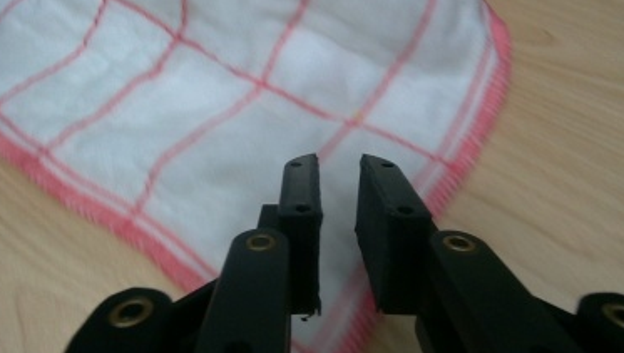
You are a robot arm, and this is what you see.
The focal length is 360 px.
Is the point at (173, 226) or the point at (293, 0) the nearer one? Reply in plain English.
The point at (173, 226), I think.
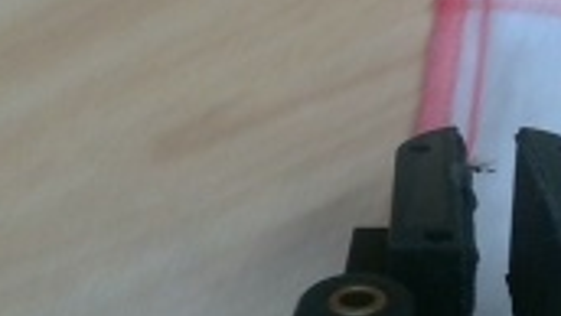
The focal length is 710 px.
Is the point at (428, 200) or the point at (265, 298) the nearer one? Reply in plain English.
The point at (428, 200), I think.
